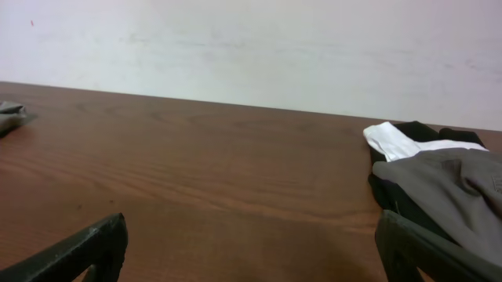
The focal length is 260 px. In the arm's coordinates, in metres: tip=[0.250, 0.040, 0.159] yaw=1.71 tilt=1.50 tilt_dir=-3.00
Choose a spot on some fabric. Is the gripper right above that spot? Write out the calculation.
Fabric: pixel (449, 178)
Where the gripper would land: below the picture
Error right in the picture ≈ 0.252 m
Error up in the picture ≈ 0.191 m
Picture right, in the arm's axes = (cos(yaw), sin(yaw)) = (cos(1.71), sin(1.71)) = (-0.139, 0.990)
Picture up, in the arm's axes = (-sin(yaw), cos(yaw)) = (-0.990, -0.139)
Move = error right · picture right + error up · picture up = 0.252 · (-0.139, 0.990) + 0.191 · (-0.990, -0.139) = (-0.224, 0.223) m
Goal = tip + move = (0.250, 0.040) + (-0.224, 0.223) = (0.026, 0.263) m
Distance to move = √((-0.224)² + 0.223²) = 0.316 m
Lined up (within 0.02 m)? 0.316 ≥ 0.02, so no
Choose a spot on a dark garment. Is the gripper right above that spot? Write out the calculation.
Dark garment: pixel (393, 200)
Where the gripper would land: below the picture
Error right in the picture ≈ 0.179 m
Error up in the picture ≈ 0.175 m
Picture right, in the arm's axes = (cos(yaw), sin(yaw)) = (cos(1.71), sin(1.71)) = (-0.139, 0.990)
Picture up, in the arm's axes = (-sin(yaw), cos(yaw)) = (-0.990, -0.139)
Move = error right · picture right + error up · picture up = 0.179 · (-0.139, 0.990) + 0.175 · (-0.990, -0.139) = (-0.198, 0.153) m
Goal = tip + move = (0.250, 0.040) + (-0.198, 0.153) = (0.052, 0.193) m
Distance to move = √((-0.198)² + 0.153²) = 0.250 m
Lined up (within 0.02 m)? 0.250 ≥ 0.02, so no
